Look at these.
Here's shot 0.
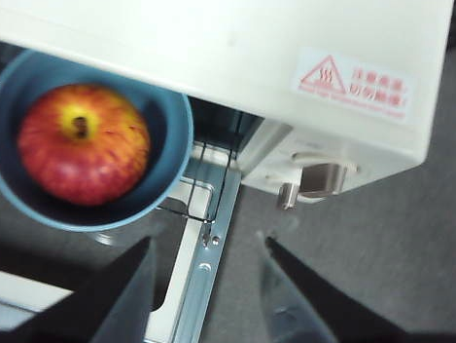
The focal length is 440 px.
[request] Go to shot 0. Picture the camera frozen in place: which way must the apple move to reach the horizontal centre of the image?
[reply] Right
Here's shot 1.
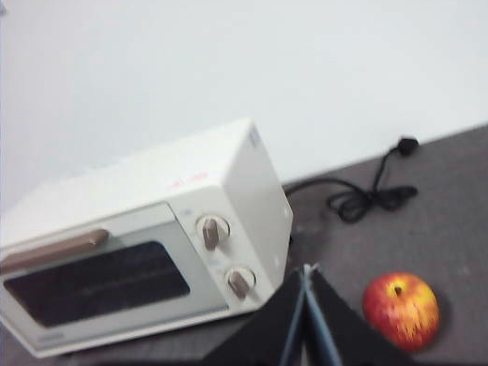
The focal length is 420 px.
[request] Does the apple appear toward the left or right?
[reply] Right
